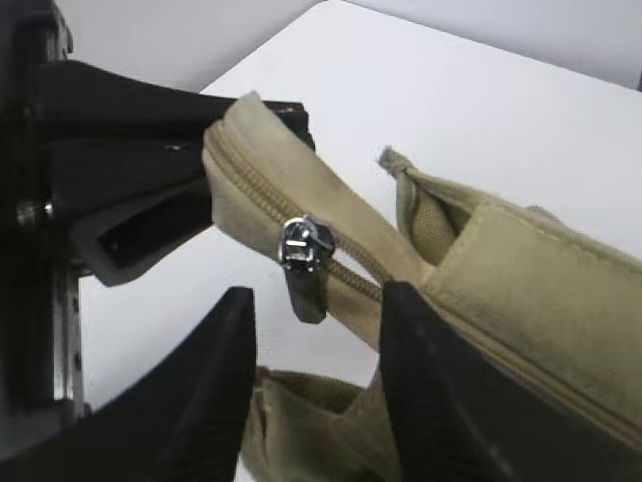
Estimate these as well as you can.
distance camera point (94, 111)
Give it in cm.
Approximately 13.2 cm
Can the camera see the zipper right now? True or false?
True
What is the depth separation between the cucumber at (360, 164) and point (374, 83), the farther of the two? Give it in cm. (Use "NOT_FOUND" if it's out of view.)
NOT_FOUND
